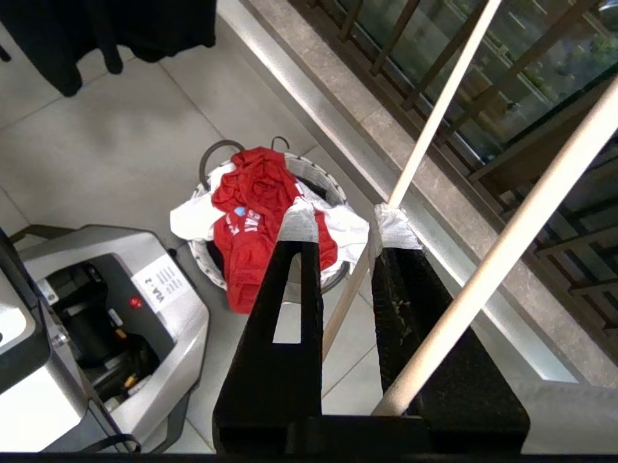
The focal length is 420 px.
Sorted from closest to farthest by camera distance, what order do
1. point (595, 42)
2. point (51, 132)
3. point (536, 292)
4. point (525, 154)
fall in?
point (595, 42) → point (525, 154) → point (536, 292) → point (51, 132)

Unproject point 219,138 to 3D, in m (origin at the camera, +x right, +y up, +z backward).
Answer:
(-0.279, 0.291, -1.318)

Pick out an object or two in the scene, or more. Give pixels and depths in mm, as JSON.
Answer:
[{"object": "red garment", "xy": [255, 212], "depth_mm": 890}, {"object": "laundry basket", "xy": [319, 173], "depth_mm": 1009}]

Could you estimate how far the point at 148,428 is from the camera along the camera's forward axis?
2.960 feet

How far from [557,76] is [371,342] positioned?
0.825 metres

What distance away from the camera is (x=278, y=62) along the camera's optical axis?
1.287 m

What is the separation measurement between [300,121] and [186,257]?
56.6 cm

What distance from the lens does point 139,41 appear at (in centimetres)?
77.7

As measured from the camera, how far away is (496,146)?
1.010 metres

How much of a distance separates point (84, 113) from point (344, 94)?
2.566 ft

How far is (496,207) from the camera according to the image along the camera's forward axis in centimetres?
106.8

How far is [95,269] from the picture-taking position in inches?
37.32

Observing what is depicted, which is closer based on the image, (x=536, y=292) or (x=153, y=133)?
(x=536, y=292)

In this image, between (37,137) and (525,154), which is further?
(37,137)

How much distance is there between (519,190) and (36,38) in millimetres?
1018

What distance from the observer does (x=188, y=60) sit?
1.359 m

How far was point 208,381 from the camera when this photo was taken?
114.7 centimetres

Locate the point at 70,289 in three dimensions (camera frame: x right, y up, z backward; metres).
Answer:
(-0.538, -0.130, -0.945)
